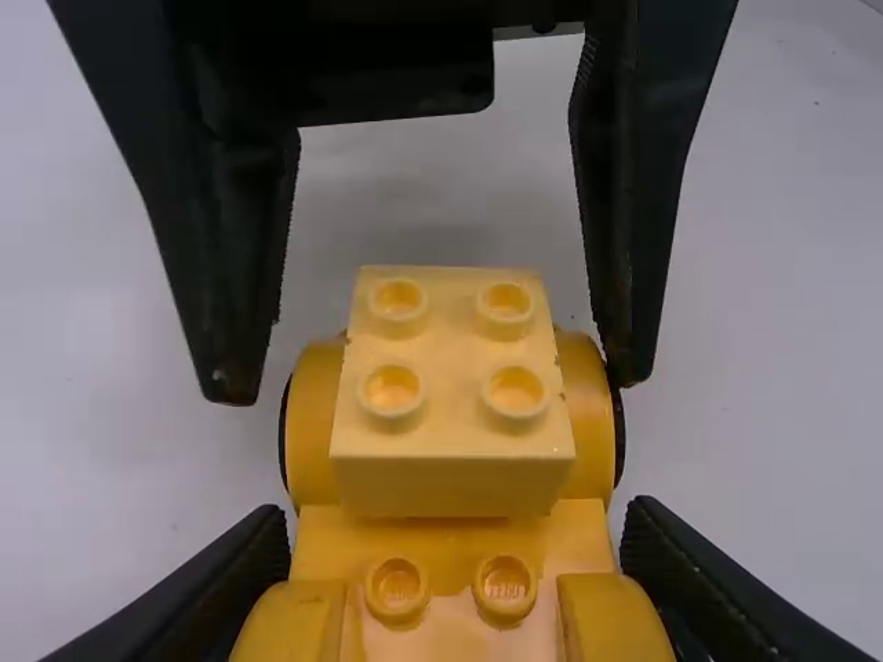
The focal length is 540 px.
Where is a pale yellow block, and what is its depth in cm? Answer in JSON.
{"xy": [433, 437], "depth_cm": 7.2}
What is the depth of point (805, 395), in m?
0.13
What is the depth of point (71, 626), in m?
0.10
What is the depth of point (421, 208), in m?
0.18
